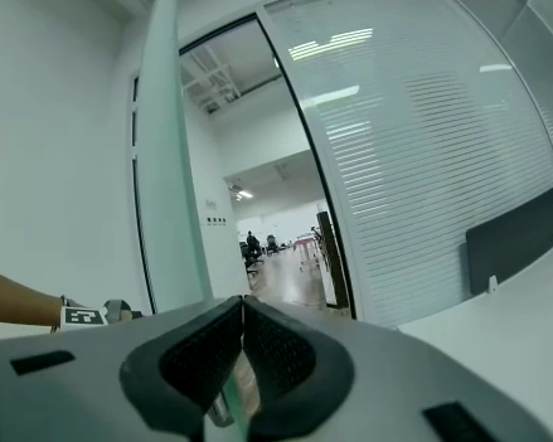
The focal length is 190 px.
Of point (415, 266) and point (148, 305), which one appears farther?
point (148, 305)

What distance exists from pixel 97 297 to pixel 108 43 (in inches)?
75.39

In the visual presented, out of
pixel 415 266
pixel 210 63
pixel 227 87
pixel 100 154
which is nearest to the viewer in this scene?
pixel 415 266

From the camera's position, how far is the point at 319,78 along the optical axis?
67.1cm

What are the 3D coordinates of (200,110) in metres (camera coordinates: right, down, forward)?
(-1.045, -1.582, 2.291)

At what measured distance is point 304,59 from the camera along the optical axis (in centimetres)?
67.9

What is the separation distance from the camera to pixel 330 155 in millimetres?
664

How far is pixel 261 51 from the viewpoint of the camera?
71.45 inches

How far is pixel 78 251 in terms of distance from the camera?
0.634 metres

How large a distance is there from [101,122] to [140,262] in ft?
3.144

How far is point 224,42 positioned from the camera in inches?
60.04

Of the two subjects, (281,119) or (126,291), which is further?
(281,119)

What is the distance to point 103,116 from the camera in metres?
0.832

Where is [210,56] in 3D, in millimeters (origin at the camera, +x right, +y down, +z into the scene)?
(-673, -1843, 1583)

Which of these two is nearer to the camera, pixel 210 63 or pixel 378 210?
pixel 378 210

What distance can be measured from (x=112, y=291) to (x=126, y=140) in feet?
2.873

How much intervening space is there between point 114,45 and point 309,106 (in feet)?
5.911

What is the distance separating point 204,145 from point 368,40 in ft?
6.940

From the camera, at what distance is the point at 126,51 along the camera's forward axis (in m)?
0.880

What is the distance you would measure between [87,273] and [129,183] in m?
0.530

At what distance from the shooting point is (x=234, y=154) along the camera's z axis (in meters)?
2.611

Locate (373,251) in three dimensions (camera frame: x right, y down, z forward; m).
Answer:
(0.339, 0.108, 0.648)

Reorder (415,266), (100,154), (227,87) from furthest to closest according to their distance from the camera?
(227,87) → (100,154) → (415,266)
